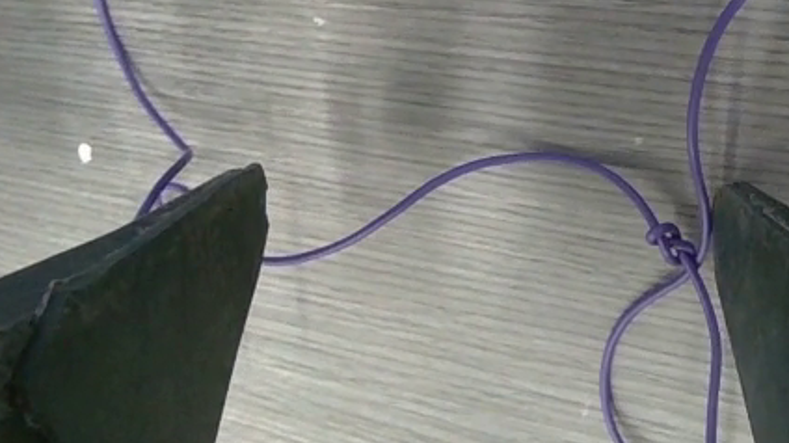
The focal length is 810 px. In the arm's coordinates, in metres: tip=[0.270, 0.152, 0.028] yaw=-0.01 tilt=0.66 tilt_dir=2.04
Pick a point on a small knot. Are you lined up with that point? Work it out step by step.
Small knot: at (678, 250)
Where the gripper would land, going straight down: (512, 162)
Gap right in the picture ≈ 0.034 m
Gap up in the picture ≈ -0.014 m
Picture right, in the arm's axes = (cos(yaw), sin(yaw)) = (cos(-0.01), sin(-0.01)) = (1.000, -0.010)
Picture up, in the arm's axes = (-sin(yaw), cos(yaw)) = (0.010, 1.000)
Move = gap right × picture right + gap up × picture up = 0.034 × (1.000, -0.010) + (-0.014) × (0.010, 1.000) = (0.034, -0.014) m
Target = tip + move = (0.270, 0.152) + (0.034, -0.014) = (0.304, 0.138) m
Distance to move = √(0.034² + (-0.014)²) = 0.037 m
Lined up (within 0.02 m)? 0.037 ≥ 0.02, so no
